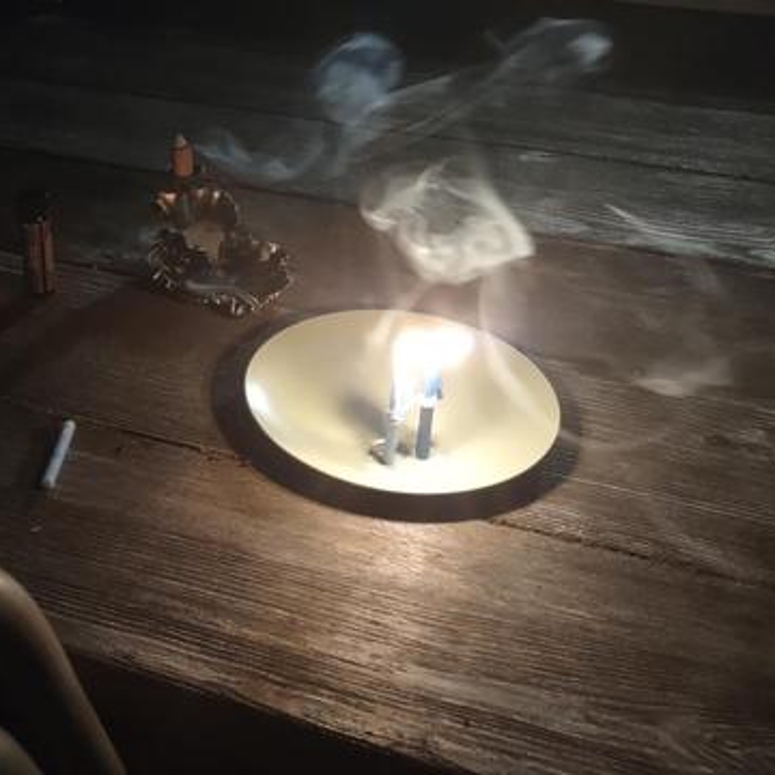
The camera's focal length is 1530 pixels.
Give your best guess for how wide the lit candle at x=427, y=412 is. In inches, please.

0.3 inches.

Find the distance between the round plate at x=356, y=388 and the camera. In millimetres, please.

861 millimetres.

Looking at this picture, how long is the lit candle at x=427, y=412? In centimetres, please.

4.9 centimetres.

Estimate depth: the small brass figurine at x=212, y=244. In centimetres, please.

99.9 centimetres.

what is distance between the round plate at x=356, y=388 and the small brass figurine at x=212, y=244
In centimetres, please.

18.5 centimetres.

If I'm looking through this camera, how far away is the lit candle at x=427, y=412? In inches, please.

31.7 inches.

